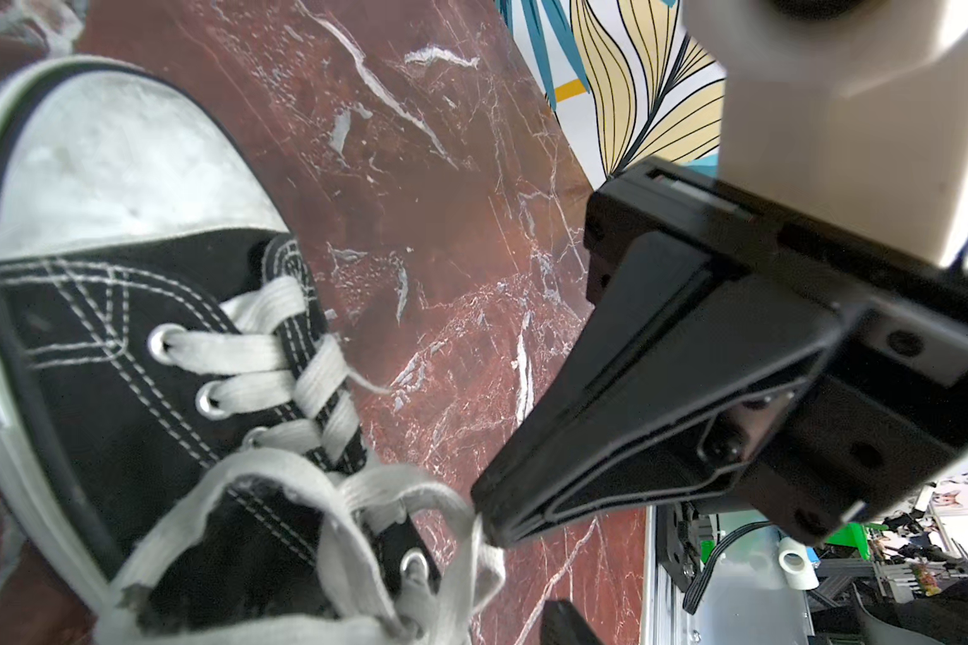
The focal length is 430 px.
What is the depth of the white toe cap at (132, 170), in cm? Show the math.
True size ≈ 4.5 cm
Opposite edges: (123, 72), (140, 241)
Apparent size = √((140 − 123)² + (241 − 72)²) = 170 px
Depth = focal length × true size / apparent size = 430 × 4.5 / 170 = 11.4 cm
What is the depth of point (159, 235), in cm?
10.6
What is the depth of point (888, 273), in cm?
9.1
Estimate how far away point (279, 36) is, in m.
0.213
